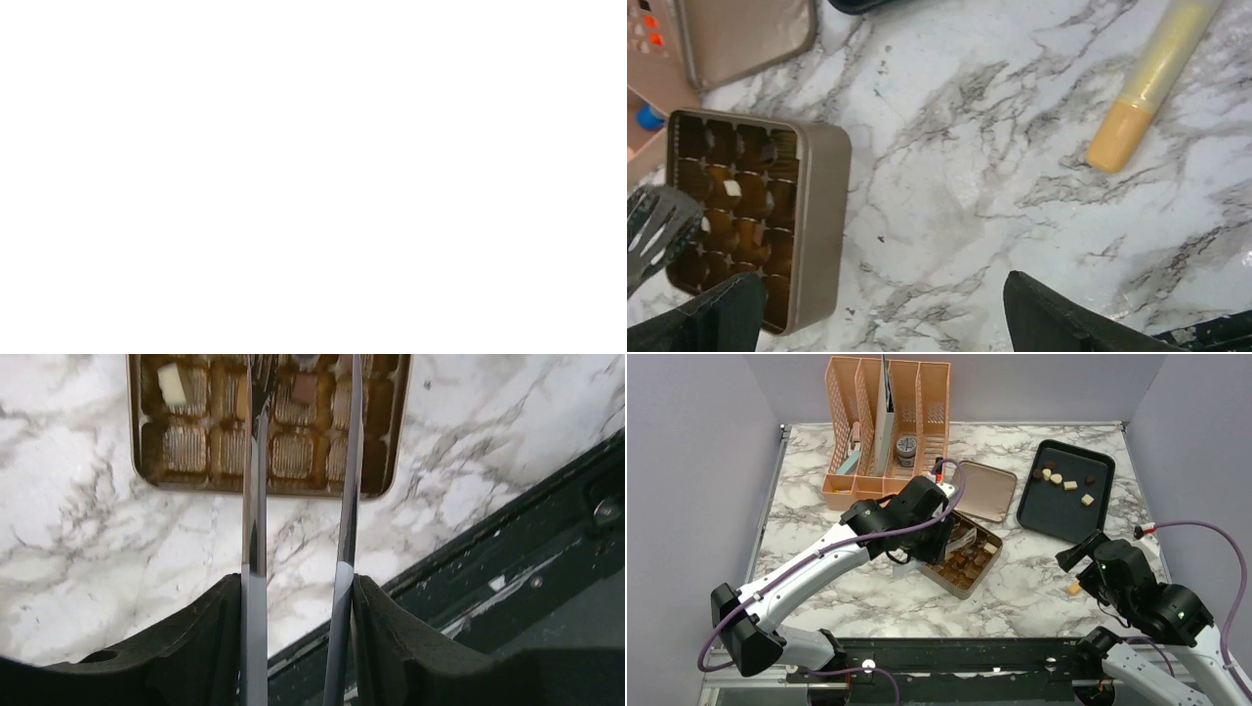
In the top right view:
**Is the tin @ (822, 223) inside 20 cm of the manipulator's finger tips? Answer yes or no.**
No.

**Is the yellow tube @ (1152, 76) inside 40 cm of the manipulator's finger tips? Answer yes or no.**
Yes.

